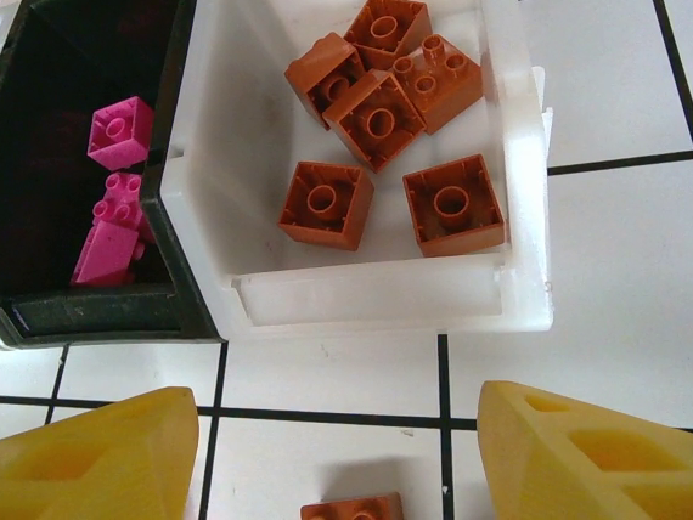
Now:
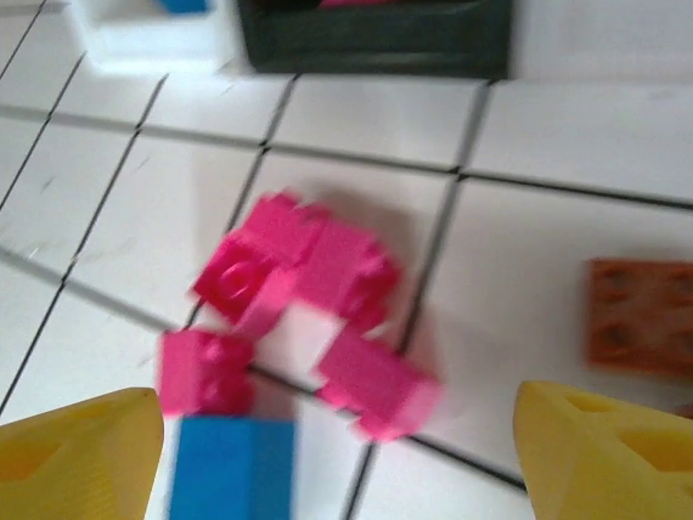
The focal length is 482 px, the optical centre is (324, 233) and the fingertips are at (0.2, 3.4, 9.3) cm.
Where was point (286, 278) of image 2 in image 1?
out of view
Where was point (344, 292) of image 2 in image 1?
out of view
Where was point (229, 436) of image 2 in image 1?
out of view
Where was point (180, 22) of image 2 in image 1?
out of view
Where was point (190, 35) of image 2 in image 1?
out of view
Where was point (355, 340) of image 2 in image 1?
out of view
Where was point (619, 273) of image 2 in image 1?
[325, 512]
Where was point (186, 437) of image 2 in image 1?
out of view
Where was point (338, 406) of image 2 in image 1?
out of view
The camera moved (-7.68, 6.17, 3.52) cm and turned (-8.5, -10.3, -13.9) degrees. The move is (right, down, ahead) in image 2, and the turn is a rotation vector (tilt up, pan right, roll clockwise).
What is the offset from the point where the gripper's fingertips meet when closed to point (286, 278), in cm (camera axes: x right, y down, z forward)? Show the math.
Same point in image 1: out of view, so can't triangulate
Estimated depth ≈ 18.8 cm
Right of the camera = (x - centre x) * depth / focal length = (286 - 324) * 18.8 / 482 = -1.5 cm
Down from the camera = (y - centre y) * depth / focal length = (278 - 233) * 18.8 / 482 = 1.8 cm
From the fingertips = (right, down, depth) - fingertips = (-1.5, 1.8, 18.8) - (0.2, 3.4, 9.3) = (-1.7, -1.6, 9.5) cm
Between the fingers? no
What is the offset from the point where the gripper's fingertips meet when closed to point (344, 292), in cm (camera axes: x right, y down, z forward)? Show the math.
Same point in image 1: out of view, so can't triangulate
Estimated depth ≈ 16.1 cm
Right of the camera = (x - centre x) * depth / focal length = (344 - 324) * 16.1 / 482 = 0.7 cm
Down from the camera = (y - centre y) * depth / focal length = (292 - 233) * 16.1 / 482 = 2.0 cm
From the fingertips = (right, down, depth) - fingertips = (0.7, 2.0, 16.1) - (0.2, 3.4, 9.3) = (0.5, -1.4, 6.8) cm
Between the fingers? no
